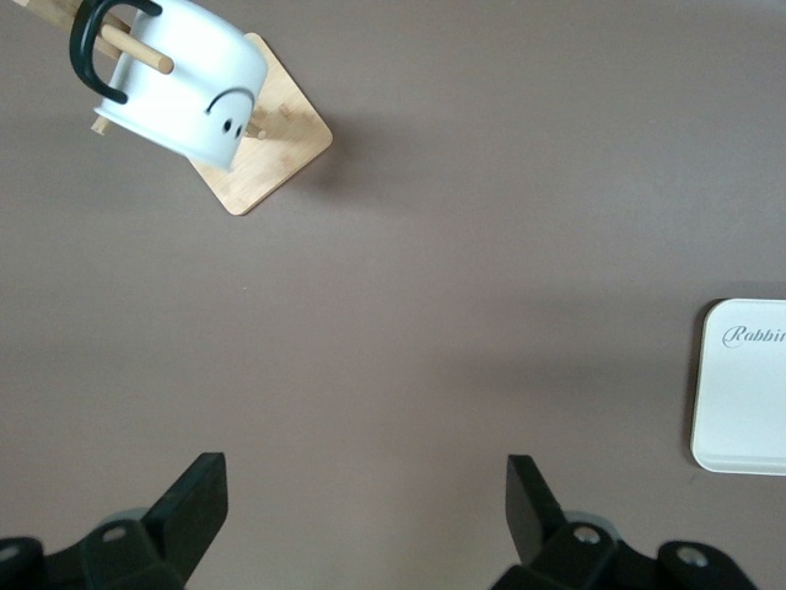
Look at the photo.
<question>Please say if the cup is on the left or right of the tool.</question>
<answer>left</answer>
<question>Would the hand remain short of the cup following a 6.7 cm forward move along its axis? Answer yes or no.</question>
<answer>yes</answer>
